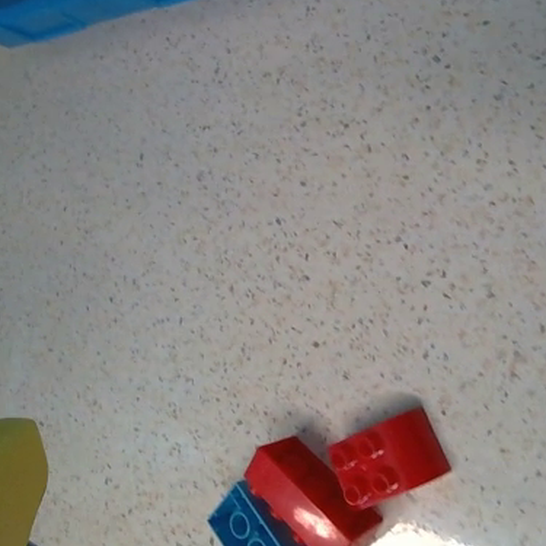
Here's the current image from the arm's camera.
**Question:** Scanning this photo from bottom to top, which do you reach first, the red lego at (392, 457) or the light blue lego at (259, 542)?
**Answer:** The light blue lego.

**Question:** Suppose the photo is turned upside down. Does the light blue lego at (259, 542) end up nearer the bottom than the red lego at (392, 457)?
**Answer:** No.

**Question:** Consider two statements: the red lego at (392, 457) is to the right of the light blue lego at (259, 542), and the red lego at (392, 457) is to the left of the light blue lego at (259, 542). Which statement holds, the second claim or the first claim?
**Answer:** The first claim.

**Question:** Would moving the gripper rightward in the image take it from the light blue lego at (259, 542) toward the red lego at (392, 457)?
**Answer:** Yes.

